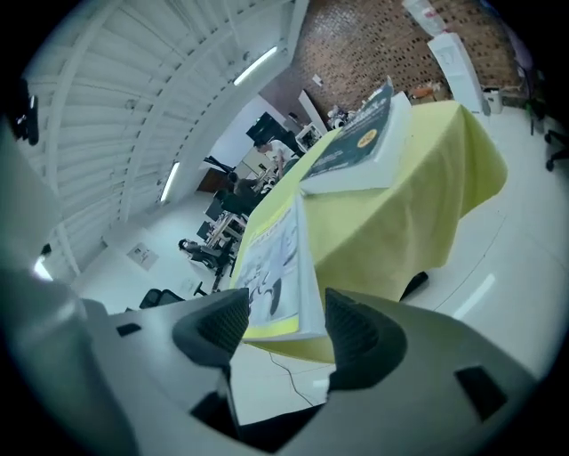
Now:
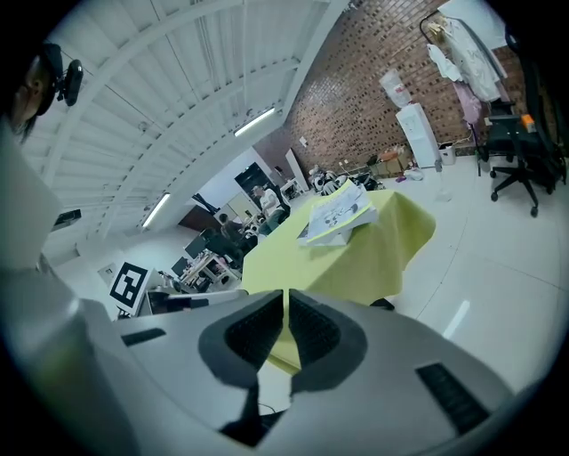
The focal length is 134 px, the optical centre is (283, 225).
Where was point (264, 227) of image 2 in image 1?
[277, 180]
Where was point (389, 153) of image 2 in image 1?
[423, 89]
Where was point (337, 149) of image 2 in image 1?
[358, 85]
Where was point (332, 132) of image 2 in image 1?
[350, 65]
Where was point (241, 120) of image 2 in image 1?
[239, 67]
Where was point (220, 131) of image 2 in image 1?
[217, 84]
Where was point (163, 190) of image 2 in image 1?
[172, 160]
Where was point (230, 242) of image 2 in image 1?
[244, 200]
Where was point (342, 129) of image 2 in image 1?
[363, 62]
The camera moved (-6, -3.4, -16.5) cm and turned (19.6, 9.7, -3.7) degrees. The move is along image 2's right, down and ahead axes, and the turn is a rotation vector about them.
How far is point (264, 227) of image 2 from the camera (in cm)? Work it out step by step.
Match in image 1: (277, 180)
Lens distortion: small
With the camera's turn undone = (277, 180) rotated by (-19.6, -9.7, 3.7) degrees = (256, 226)
Parallax in x = 256 - 264 = -8 px, too small to triangulate
Estimated depth ≈ 237.0 cm
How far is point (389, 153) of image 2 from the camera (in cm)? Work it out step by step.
Match in image 1: (423, 89)
Lens distortion: too large to triangulate
Estimated depth ≈ 155.1 cm
